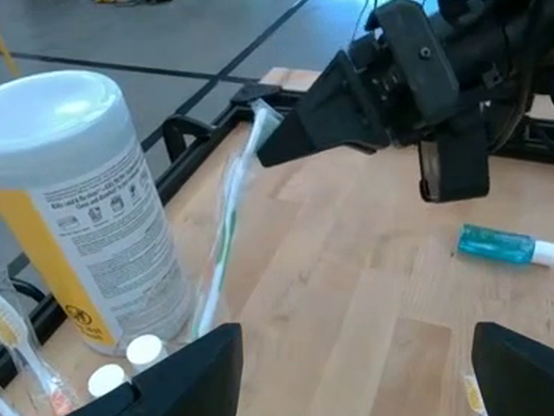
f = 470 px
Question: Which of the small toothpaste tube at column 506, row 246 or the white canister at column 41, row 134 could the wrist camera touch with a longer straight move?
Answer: The small toothpaste tube

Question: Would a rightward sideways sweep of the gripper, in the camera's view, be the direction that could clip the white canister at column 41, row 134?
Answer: No

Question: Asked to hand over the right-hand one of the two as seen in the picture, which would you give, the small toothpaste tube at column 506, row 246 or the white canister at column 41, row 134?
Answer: The small toothpaste tube

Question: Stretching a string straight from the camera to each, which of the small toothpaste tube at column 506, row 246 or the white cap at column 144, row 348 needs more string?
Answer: The small toothpaste tube

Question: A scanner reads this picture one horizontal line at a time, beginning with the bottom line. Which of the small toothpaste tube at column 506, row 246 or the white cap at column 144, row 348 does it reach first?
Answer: The white cap

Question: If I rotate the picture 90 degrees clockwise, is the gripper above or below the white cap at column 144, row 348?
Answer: Below

